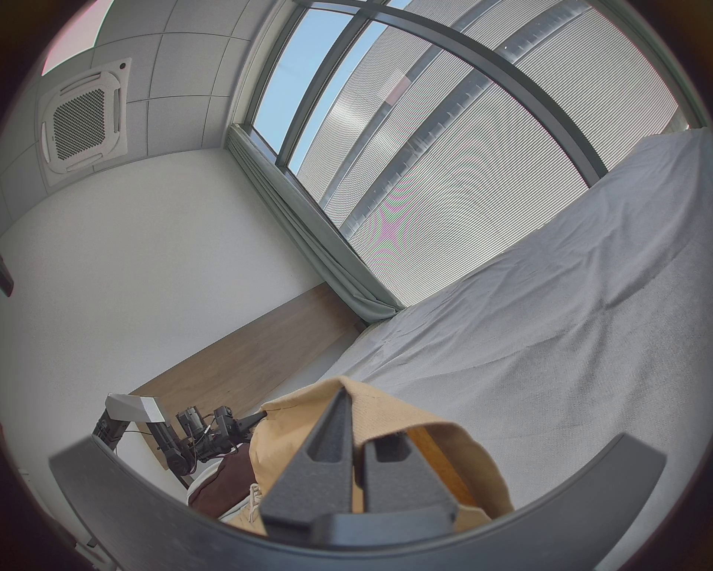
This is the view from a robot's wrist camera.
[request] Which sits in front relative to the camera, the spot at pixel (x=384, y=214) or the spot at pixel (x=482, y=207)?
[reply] The spot at pixel (x=482, y=207)
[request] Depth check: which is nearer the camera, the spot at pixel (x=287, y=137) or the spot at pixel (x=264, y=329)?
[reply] The spot at pixel (x=264, y=329)
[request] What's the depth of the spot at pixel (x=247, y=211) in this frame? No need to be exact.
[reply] Around 140 centimeters
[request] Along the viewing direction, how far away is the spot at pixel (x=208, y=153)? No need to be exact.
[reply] Around 146 centimeters
